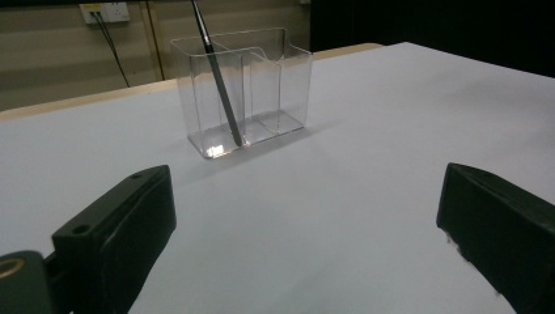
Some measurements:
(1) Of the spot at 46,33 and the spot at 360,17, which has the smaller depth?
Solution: the spot at 46,33
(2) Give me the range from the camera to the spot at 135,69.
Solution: roughly 1344 millimeters
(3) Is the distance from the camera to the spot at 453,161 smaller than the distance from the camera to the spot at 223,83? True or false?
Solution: false
